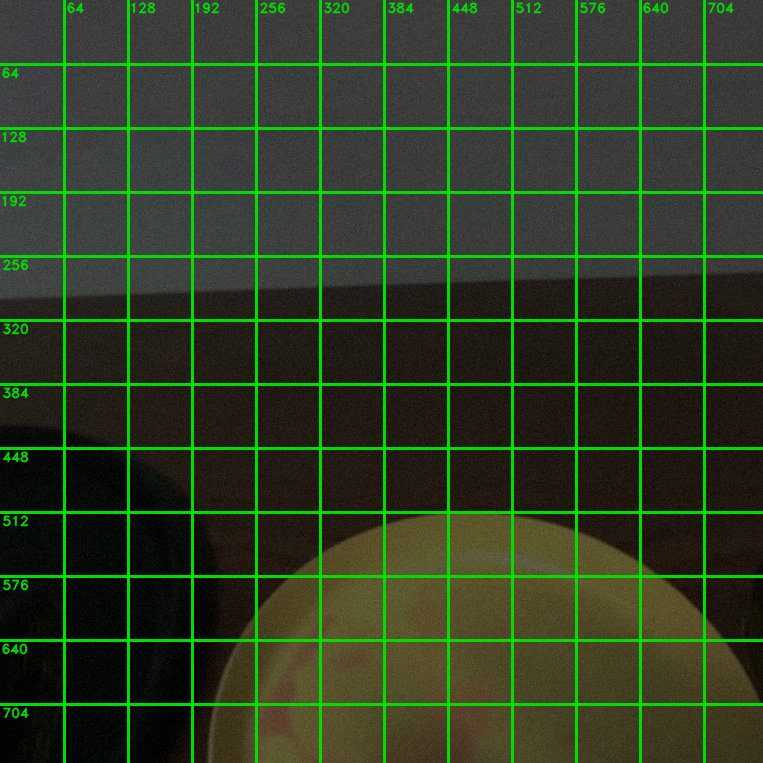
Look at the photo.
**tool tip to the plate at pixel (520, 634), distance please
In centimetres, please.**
20.2 cm.

